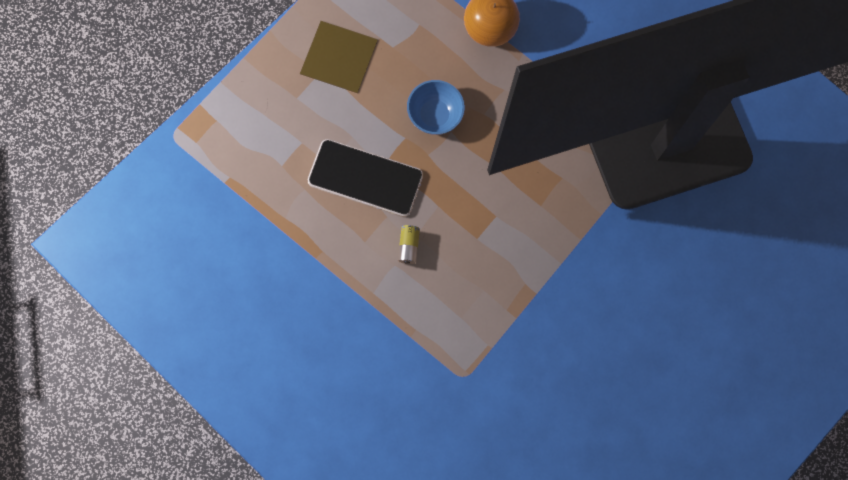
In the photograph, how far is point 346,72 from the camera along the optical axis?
66.33 inches

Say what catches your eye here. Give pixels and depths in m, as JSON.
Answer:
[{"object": "phone", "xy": [365, 178], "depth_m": 1.640}, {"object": "tile", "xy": [338, 56], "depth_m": 1.691}]

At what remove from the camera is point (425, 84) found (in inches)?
65.23

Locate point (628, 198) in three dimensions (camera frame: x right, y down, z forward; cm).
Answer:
(29.1, -5.9, 164.4)

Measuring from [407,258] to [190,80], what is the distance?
1.014 metres

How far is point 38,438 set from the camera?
222.7cm

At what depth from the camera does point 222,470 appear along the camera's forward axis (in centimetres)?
222.4

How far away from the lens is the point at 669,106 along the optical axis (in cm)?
150.8

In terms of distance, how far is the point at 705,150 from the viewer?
166.6 centimetres

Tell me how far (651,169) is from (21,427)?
1329mm

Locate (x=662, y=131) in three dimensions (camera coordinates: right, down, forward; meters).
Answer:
(0.331, -0.150, 1.599)

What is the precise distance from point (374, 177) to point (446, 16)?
27.5 cm

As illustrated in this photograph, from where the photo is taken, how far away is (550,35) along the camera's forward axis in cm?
171.3

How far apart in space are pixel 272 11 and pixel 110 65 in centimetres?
35.9

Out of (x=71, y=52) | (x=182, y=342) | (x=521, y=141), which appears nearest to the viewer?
(x=521, y=141)

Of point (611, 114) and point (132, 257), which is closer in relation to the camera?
point (611, 114)

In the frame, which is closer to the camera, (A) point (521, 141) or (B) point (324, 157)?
(A) point (521, 141)

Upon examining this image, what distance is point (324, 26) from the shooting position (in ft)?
5.583
